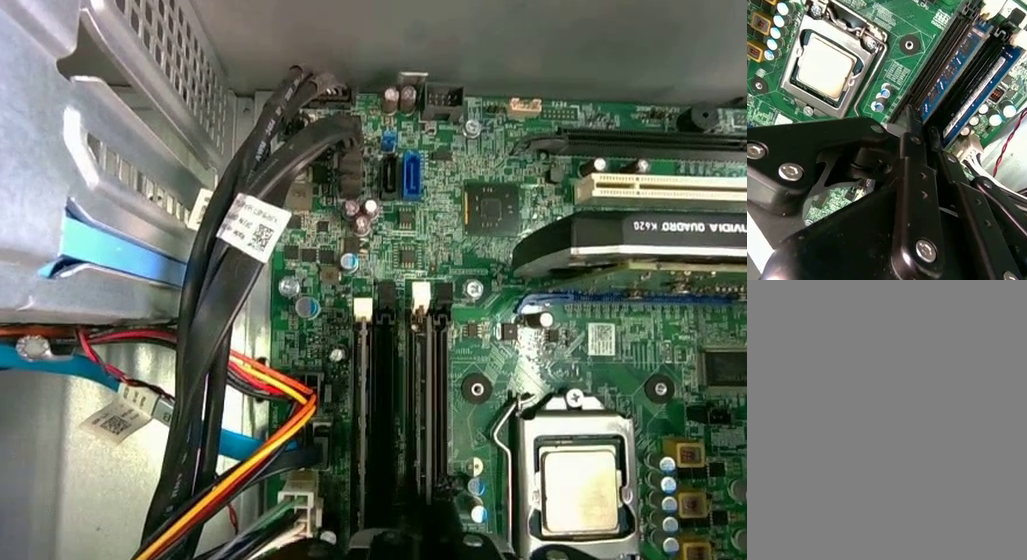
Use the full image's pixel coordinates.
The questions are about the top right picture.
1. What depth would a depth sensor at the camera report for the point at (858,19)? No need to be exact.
0.15 meters.
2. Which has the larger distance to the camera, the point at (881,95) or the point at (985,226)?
The point at (881,95).
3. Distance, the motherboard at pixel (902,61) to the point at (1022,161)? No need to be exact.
0.12 meters.
